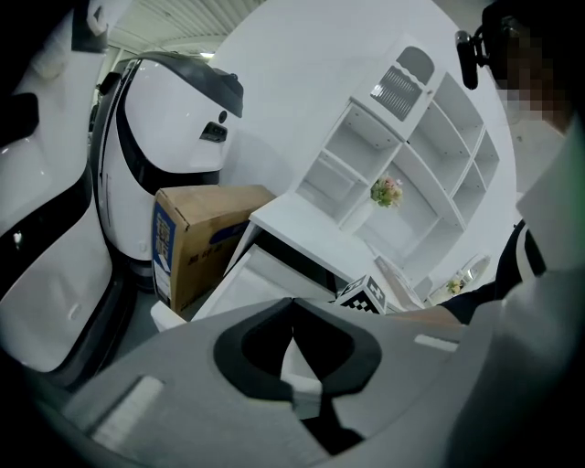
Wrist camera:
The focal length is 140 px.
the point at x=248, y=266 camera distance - 42.7 cm
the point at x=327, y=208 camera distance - 85.4 cm
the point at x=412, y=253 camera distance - 87.4 cm
